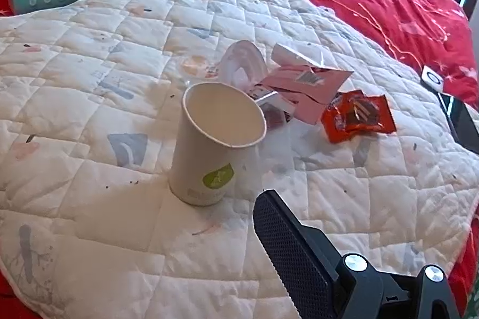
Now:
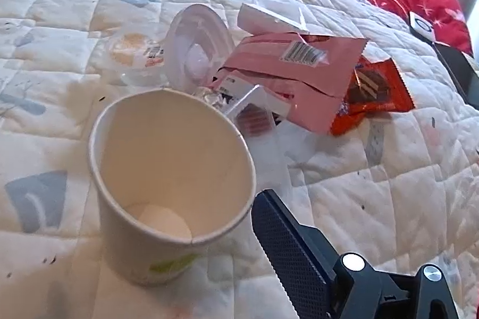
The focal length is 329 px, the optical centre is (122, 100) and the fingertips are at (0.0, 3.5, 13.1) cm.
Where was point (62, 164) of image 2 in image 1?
[144, 130]
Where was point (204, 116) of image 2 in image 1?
[243, 101]
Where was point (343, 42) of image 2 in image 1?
[337, 73]
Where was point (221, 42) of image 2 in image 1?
[259, 69]
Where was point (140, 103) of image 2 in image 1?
[210, 88]
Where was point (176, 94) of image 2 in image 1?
[228, 86]
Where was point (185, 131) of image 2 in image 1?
[231, 107]
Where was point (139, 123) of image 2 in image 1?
[205, 100]
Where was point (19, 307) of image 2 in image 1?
[110, 208]
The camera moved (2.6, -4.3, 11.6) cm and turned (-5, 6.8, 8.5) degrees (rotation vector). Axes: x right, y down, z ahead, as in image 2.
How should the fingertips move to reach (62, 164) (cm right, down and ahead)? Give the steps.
Match in image 1: (144, 130)
Lens distortion: small
Corrected for the turn = (144, 130) rotated by (5, -6.8, -8.5) degrees = (107, 101)
Disparity in y = 101 - 164 = -63 px
Pixels from centre = 101 - 100 = 1 px
Depth = (focal length * move down - pixels from centre * move ahead) / disparity = (329 * (-4.3) - 1 * 11.6) / (-63) = (-1414.7 - 11.6) / (-63) = -1426.3 / (-63) = 22.6 cm
Right of the camera ~ -4.2 cm
Down from the camera ~ 4.5 cm
From the fingertips = (right, down, depth) - fingertips = (-4.2, 4.5, 22.6) - (0.0, 3.5, 13.1) = (-4.2, 1.0, 9.5) cm
Would closing now pinch that exact spot? no
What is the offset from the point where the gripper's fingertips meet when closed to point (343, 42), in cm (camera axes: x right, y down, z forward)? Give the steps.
Match in image 1: (337, 73)
Lens distortion: too large to triangulate
Depth by eye ~ 17.6 cm
Right of the camera ~ 14.4 cm
Down from the camera ~ -3.7 cm
From the fingertips = (right, down, depth) - fingertips = (14.4, -3.7, 17.6) - (0.0, 3.5, 13.1) = (14.4, -7.2, 4.5) cm
Would closing now pinch that exact spot? no
